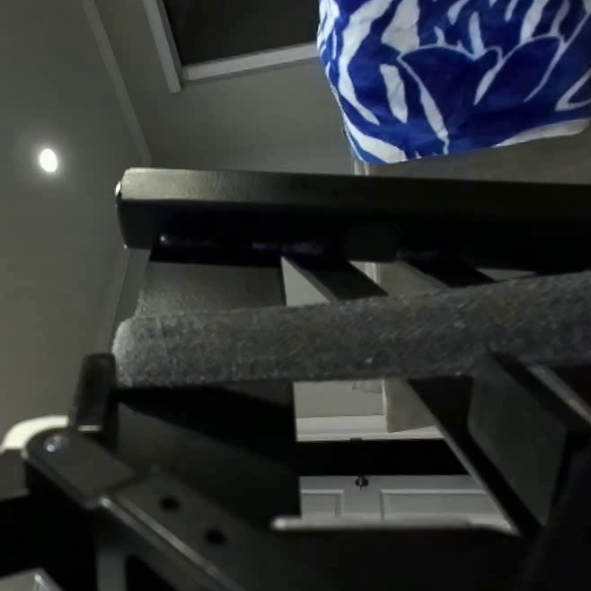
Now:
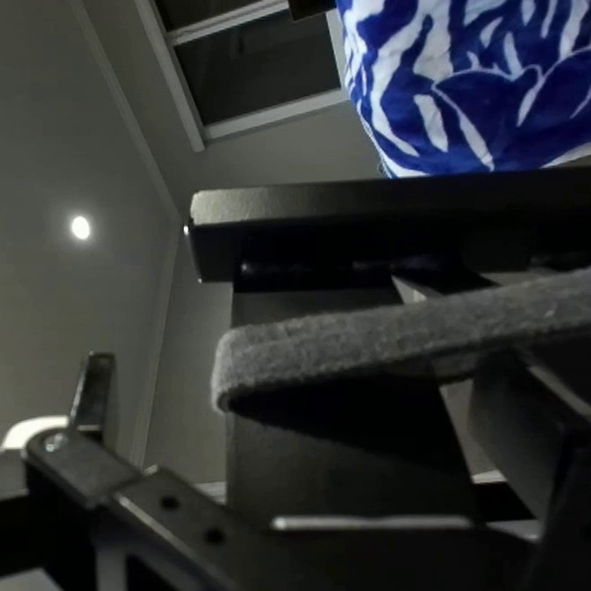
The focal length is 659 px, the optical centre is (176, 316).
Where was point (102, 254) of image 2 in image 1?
[69, 189]
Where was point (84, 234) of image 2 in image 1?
[52, 167]
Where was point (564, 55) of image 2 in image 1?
[524, 40]
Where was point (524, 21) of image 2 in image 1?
[490, 2]
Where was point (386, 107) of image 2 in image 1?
[353, 73]
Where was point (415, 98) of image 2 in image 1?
[381, 67]
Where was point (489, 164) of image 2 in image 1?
[444, 139]
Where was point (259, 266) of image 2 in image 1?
[175, 238]
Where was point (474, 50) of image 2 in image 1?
[441, 26]
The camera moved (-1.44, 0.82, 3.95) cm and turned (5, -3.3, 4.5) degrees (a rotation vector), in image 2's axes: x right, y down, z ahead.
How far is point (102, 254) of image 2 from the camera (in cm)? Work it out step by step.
Same point in image 1: (69, 189)
Lens distortion: small
Corrected for the turn = (69, 189) rotated by (-5, 3.3, -4.5) degrees = (102, 256)
Shift in y = 256 - 254 = 2 px, too small to triangulate
Estimated depth ≈ 396.6 cm
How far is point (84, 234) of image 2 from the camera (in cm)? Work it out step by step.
Same point in image 1: (52, 167)
Lens distortion: small
Corrected for the turn = (52, 167) rotated by (-5, 3.3, -4.5) degrees = (84, 236)
Shift in y = 236 - 234 = 2 px, too small to triangulate
Estimated depth ≈ 379.7 cm
